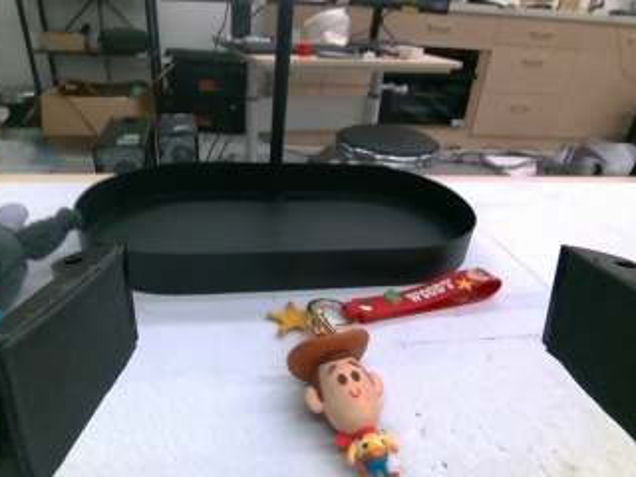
How far does the cowboy keychain at pixel (342,382) lie from the point of view of this shot? In cm, please. Round it. Leave out the unit. 18
What's nearer the camera in this picture, the spot at pixel (565,134) or the spot at pixel (267,247)? spot at pixel (267,247)
How far off is the spot at pixel (193,24) from whoever took this picture? In cm, please. Round it. Leave out the unit. 274
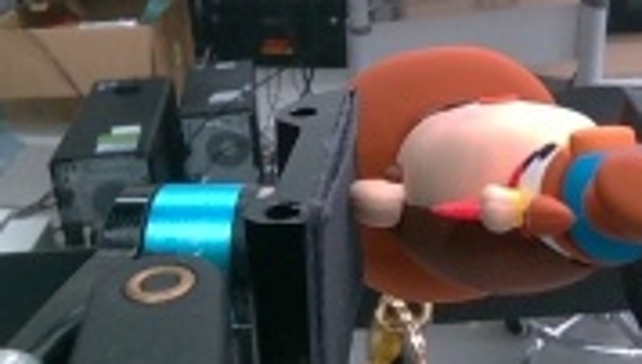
How far does the orange-haired plush doll at pixel (535,185) lie from the point of view of this shot? In cm, please. Round it. Leave out the unit. 9
What's nearer the camera in this picture, the spot at pixel (589,153) or the spot at pixel (37,66)? spot at pixel (589,153)
How far off is the spot at pixel (221,275) from whoever took this picture? In cm, please. Round it. Leave out the unit. 8
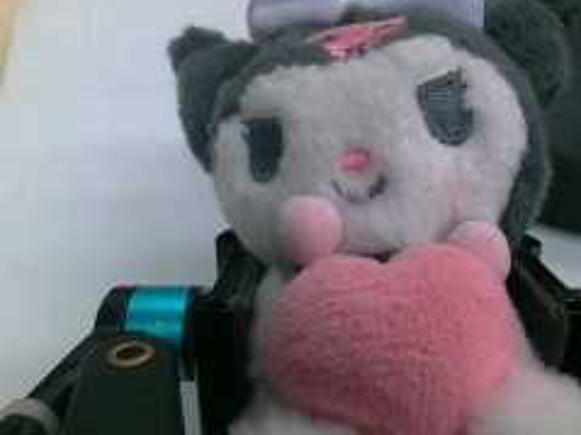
How far does the spot at pixel (61,380) lie from the point of view of this shot? In cm, please. Round it. Leave out the unit. 7
What's nearer the camera in this picture, the plush toy at pixel (378,193) or the spot at pixel (32,44)? plush toy at pixel (378,193)
How far off is the spot at pixel (54,314) from whoever took this picture? In cm, please. Round it. Leave out the unit. 14
